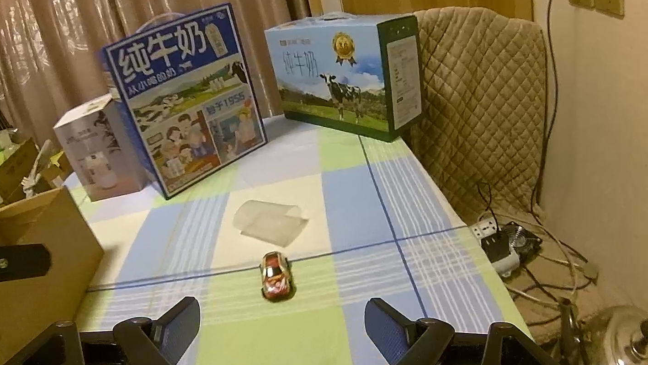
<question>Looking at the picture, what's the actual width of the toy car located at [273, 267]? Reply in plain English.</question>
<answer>To fit around the toy car located at [273, 267], the fingers should spread 3.1 cm.</answer>
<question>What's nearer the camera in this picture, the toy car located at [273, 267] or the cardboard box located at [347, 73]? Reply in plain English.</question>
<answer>Of the toy car located at [273, 267] and the cardboard box located at [347, 73], the lower depth value goes to the toy car.</answer>
